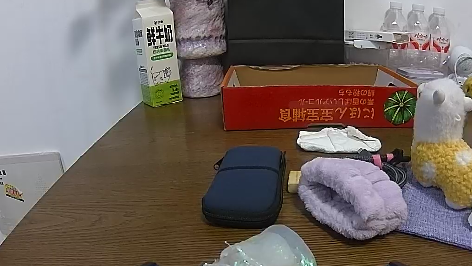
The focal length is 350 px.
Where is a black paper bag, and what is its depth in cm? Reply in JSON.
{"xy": [286, 0], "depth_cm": 66.9}
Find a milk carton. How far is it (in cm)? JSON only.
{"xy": [154, 40], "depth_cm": 64.8}
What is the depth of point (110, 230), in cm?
30.7
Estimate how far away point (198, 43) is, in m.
0.689
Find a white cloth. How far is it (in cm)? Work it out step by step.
Pixel: (330, 139)
Edges: (297, 141), (377, 139)
Apparent span = sqrt((377 - 297)^2 + (141 - 139)^2) = 80 px
Physical span ≈ 11.4 cm
Depth = focal length * physical span / apparent span = 350 * 11.4 / 80 = 49.9 cm
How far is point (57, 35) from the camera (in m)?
0.765
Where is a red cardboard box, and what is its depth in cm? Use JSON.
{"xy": [350, 95], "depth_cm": 51.9}
